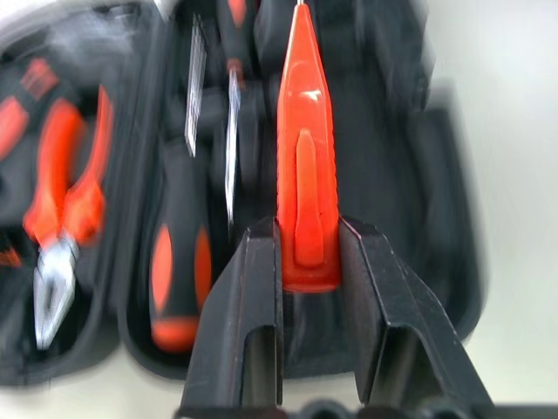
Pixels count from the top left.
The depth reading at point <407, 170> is 144 mm.
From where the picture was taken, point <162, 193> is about 158 mm away.
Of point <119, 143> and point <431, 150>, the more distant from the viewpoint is point <119, 143>.
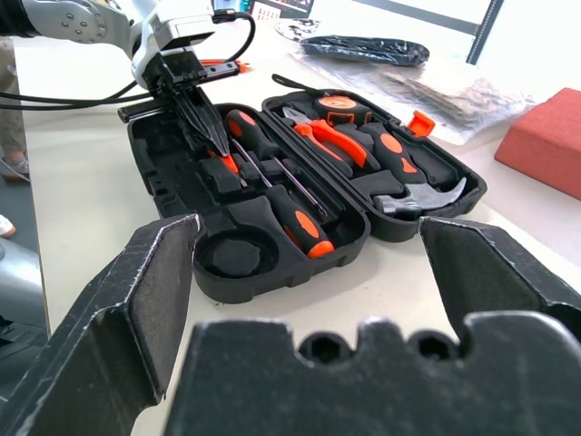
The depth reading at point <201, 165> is 327 mm.
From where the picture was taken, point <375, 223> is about 290 mm away.
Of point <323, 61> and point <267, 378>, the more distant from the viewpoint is point <323, 61>.
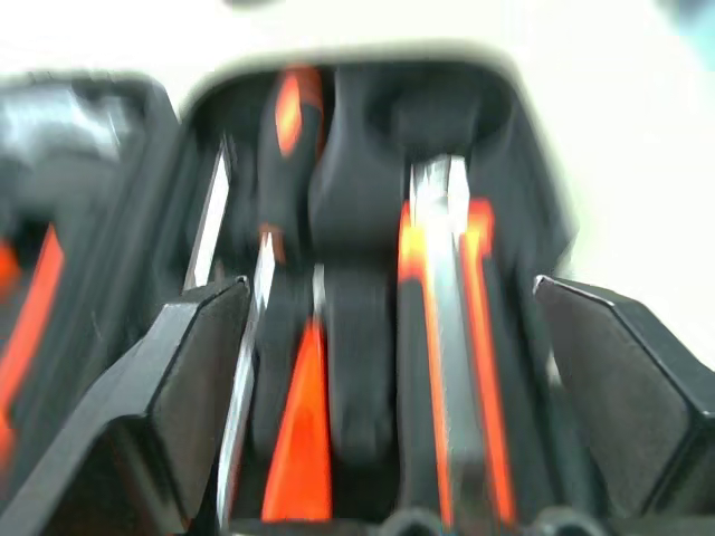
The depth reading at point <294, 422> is 123 mm.
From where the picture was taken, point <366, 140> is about 171 mm away.
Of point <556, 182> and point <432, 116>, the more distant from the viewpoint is point <432, 116>.
